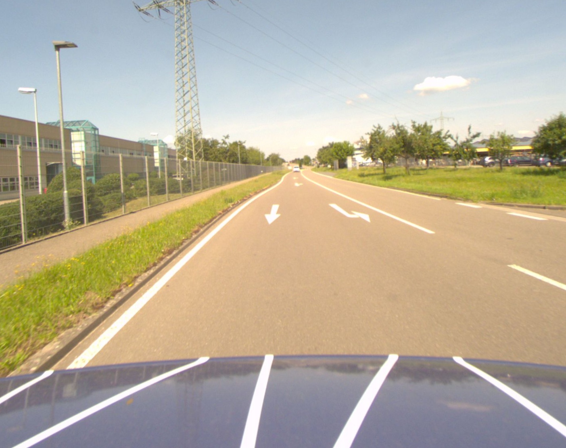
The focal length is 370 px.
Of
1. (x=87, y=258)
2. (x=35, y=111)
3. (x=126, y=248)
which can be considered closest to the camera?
(x=87, y=258)

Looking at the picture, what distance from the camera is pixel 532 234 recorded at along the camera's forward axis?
8.88 m

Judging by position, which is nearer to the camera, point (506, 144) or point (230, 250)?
point (230, 250)

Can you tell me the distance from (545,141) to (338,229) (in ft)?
69.0

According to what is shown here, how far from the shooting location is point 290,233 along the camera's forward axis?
9.36 m

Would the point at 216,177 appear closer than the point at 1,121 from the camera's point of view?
Yes

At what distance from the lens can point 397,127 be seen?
34.2m

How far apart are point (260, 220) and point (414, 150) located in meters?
27.2

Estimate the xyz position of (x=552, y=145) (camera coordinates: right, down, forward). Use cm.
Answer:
(1651, -487, 2275)

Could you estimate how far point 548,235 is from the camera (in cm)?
861

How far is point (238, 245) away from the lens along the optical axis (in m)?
8.02

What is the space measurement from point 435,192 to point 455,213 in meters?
5.54

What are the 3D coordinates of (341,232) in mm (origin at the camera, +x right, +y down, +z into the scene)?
(1461, 182, 9452)

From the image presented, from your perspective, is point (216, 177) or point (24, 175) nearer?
point (24, 175)

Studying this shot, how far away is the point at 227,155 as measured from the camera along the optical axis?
52074 millimetres

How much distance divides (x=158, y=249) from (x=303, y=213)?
22.9ft

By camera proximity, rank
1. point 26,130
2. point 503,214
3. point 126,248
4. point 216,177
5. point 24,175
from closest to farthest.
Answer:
point 126,248, point 24,175, point 503,214, point 216,177, point 26,130

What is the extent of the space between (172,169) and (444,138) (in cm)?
3799

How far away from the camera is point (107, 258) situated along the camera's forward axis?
608 centimetres

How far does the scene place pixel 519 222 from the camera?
10380 millimetres

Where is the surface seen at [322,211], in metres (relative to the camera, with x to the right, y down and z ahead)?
(1.41, -0.51, 13.68)

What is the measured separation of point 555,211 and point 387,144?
24303 millimetres

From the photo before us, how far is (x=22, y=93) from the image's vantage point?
20.3 m
